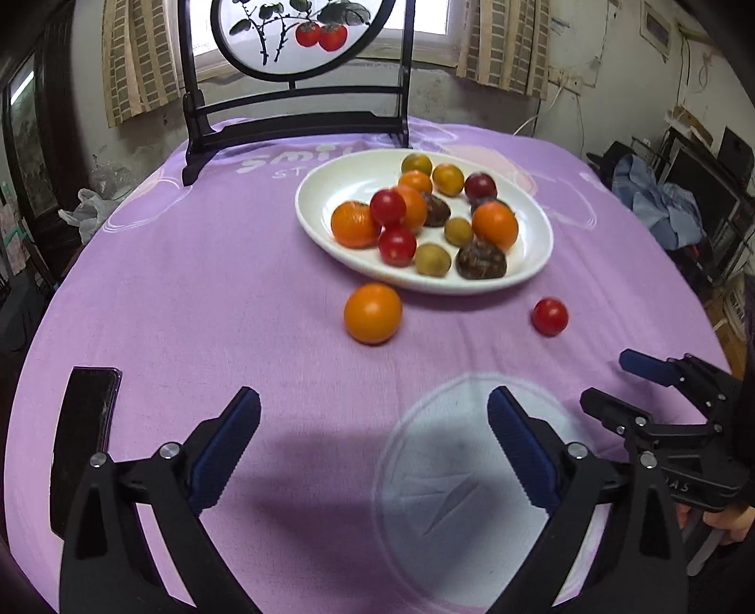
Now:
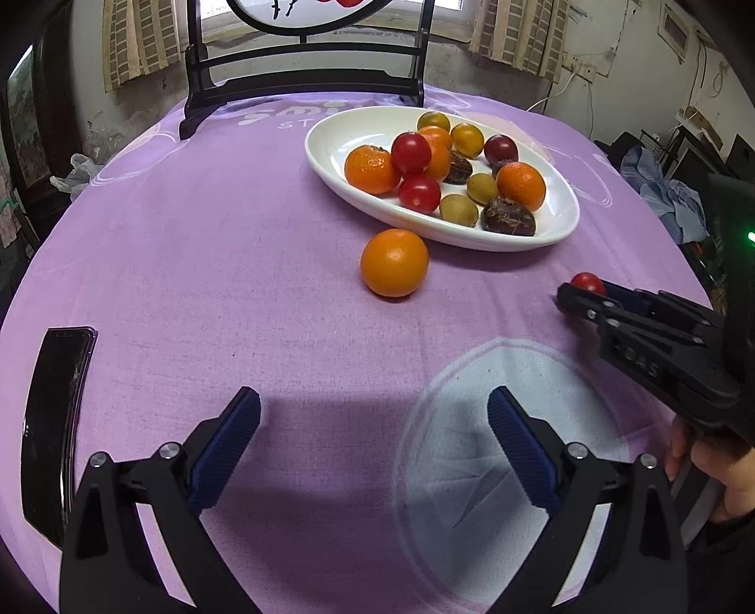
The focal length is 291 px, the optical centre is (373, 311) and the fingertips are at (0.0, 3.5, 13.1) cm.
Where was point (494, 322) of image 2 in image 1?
[464, 359]
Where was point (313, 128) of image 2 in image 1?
[304, 181]
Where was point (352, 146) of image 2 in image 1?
[338, 199]
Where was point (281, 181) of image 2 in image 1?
[277, 234]
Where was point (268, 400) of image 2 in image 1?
[270, 431]
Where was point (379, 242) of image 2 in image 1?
[359, 297]
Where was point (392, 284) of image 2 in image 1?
[370, 332]
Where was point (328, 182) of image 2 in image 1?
[315, 240]
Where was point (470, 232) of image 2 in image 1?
[440, 282]
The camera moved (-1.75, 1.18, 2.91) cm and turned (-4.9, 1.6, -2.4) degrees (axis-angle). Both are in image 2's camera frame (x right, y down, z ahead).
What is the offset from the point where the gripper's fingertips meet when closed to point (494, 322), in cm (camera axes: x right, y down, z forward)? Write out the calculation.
In image 1: (464, 359)
Lens distortion: too large to triangulate
Depth by eye ≈ 16.5 cm
Right of the camera ≈ 7.3 cm
Down from the camera ≈ 0.7 cm
From the fingertips = (right, down, depth) - fingertips = (7.3, 0.7, 16.5) - (0.0, 3.5, 13.1) = (7.3, -2.8, 3.4) cm
Between the fingers? no
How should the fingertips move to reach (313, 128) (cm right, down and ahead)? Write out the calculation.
In image 1: (304, 181)
Lens distortion: too large to triangulate
Depth by eye ≈ 22.4 cm
Right of the camera ≈ -5.5 cm
Down from the camera ≈ -16.8 cm
From the fingertips = (right, down, depth) - fingertips = (-5.5, -16.8, 22.4) - (0.0, 3.5, 13.1) = (-5.5, -20.3, 9.3) cm
Between the fingers? no
